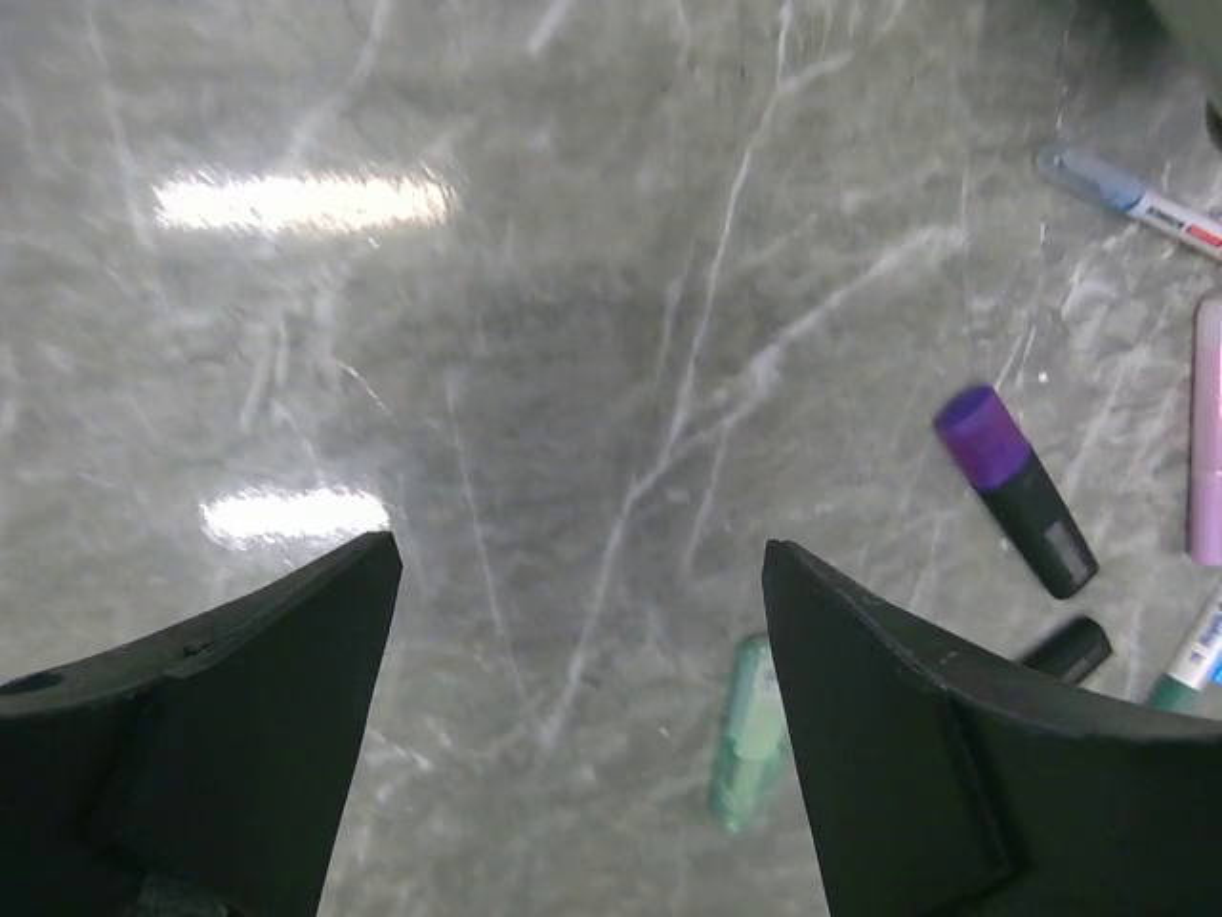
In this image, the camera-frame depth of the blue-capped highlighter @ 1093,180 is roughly 27 centimeters.
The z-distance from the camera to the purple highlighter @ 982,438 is 28 centimeters.
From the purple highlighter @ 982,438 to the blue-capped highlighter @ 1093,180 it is 10 centimeters.
